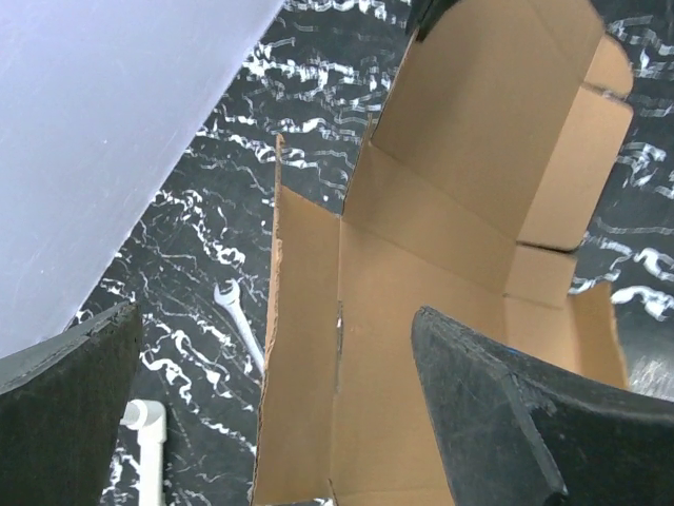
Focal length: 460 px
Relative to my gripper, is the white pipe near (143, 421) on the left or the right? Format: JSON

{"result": "left"}

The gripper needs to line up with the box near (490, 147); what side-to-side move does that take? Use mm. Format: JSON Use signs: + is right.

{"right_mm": 189}

